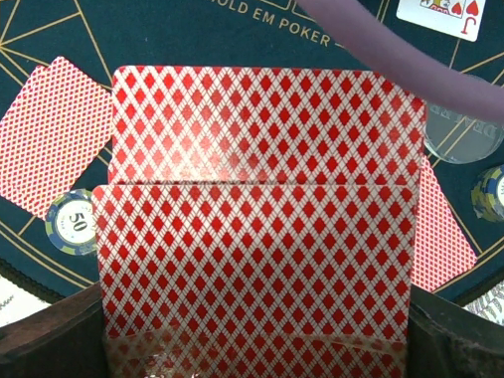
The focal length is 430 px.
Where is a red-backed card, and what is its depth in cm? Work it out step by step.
Pixel: (30, 164)
Edge pixels: (4, 195), (92, 81)
Apparent span = √((92 − 4)² + (195 − 81)²) = 144 px
Real span ≈ 9.6 cm
Depth = focal length × real span ÷ apparent span = 430 × 9.6 ÷ 144 = 28.7 cm
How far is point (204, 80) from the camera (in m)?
0.087
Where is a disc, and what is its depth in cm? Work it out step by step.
Pixel: (71, 232)
Edge pixels: (66, 193), (73, 254)
Apparent span = √((73 − 66)² + (254 − 193)²) = 61 px
Real span ≈ 3.7 cm
Depth = focal length × real span ÷ apparent span = 430 × 3.7 ÷ 61 = 26.1 cm
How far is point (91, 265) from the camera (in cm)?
28.4
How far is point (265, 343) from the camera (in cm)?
8.8
